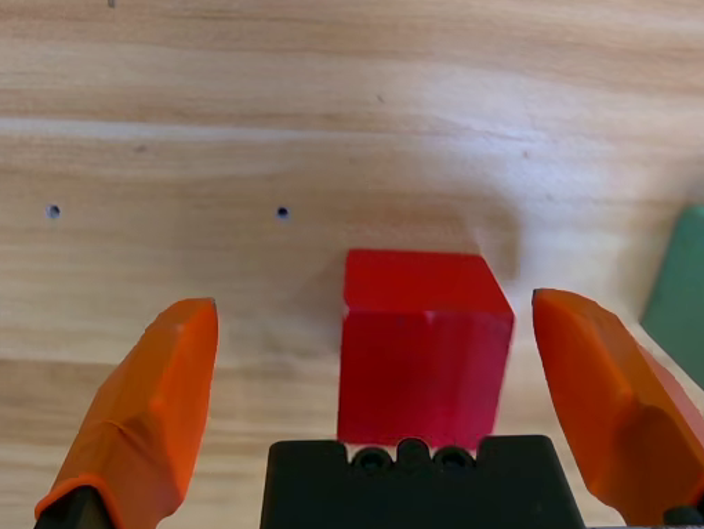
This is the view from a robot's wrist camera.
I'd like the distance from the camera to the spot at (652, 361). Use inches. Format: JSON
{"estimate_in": 4.1}
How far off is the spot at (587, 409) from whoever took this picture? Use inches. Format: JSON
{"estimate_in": 4.2}
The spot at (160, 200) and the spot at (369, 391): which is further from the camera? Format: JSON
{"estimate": "spot at (160, 200)"}
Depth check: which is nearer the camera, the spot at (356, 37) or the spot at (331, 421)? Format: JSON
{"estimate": "spot at (356, 37)"}
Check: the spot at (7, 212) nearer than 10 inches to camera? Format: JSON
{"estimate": true}
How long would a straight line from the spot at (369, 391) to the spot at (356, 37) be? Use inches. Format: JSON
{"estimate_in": 3.5}
